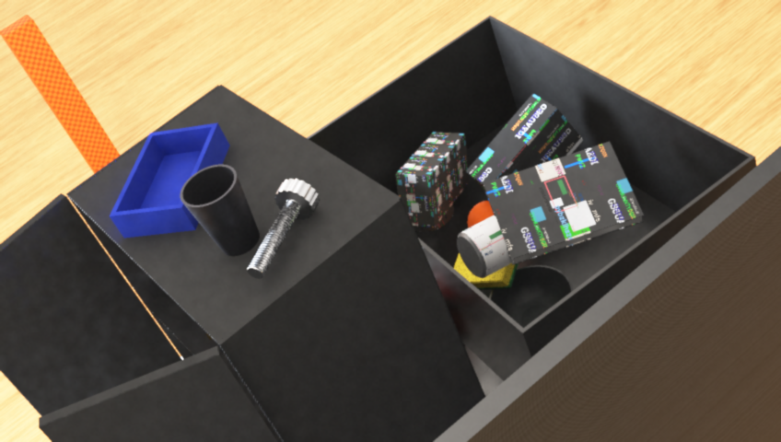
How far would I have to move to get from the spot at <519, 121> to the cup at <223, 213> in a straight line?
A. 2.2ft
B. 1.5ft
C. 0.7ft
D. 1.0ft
A
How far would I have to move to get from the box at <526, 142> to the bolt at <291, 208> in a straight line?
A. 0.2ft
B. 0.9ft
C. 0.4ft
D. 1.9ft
D
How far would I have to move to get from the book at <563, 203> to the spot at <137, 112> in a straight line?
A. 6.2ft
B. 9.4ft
B
